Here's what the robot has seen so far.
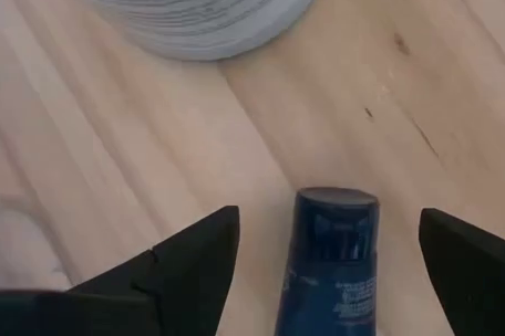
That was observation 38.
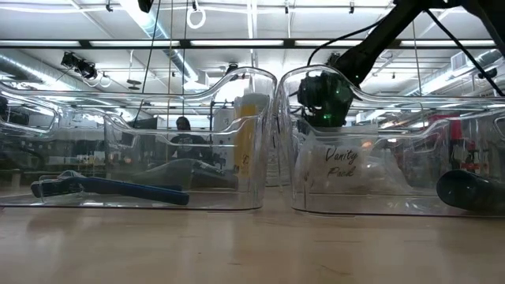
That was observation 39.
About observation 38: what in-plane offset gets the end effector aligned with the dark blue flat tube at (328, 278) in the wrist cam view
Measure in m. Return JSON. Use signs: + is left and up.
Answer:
{"left_m": 0.003, "up_m": -0.019}
